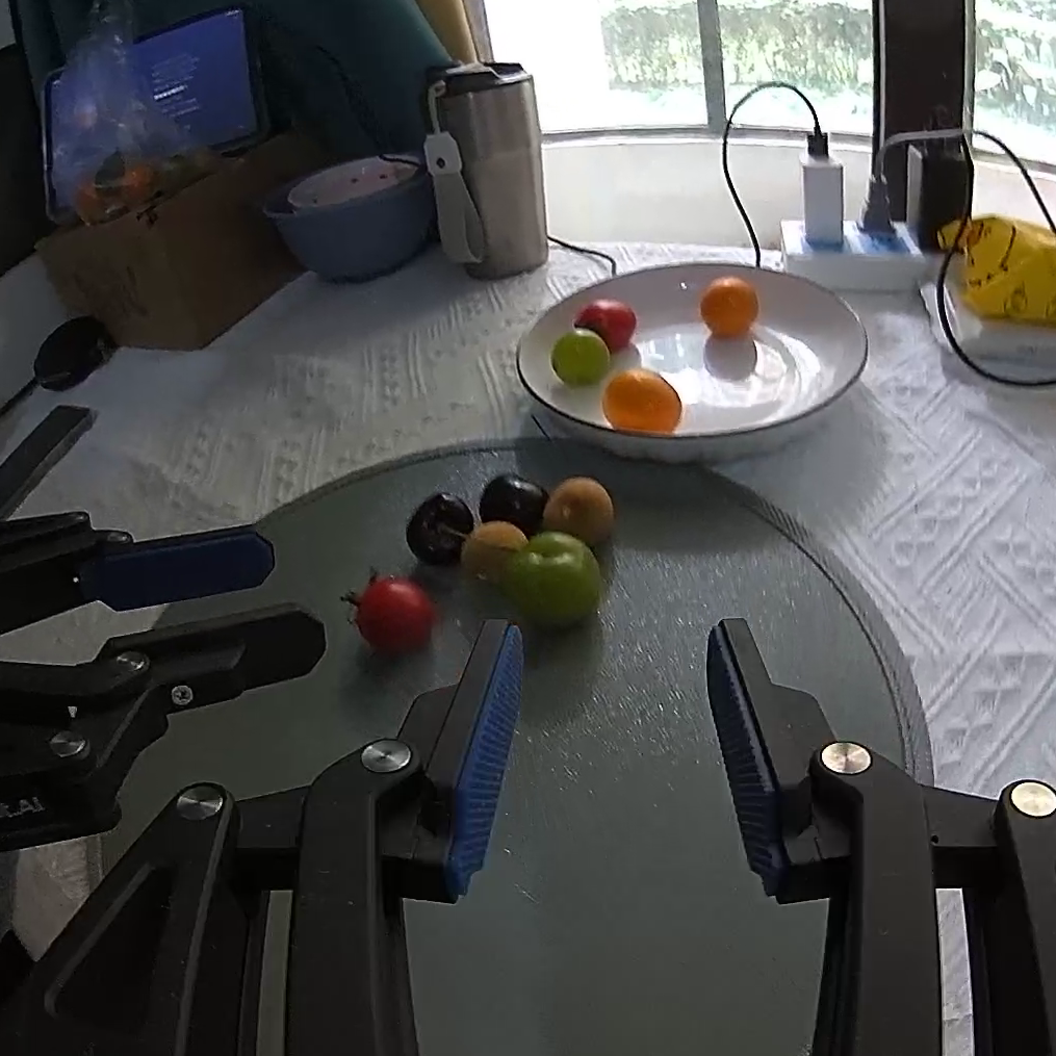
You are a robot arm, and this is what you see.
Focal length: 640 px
closer one (the white plate located at (752,391), the green fruit located at (556,584)): the green fruit
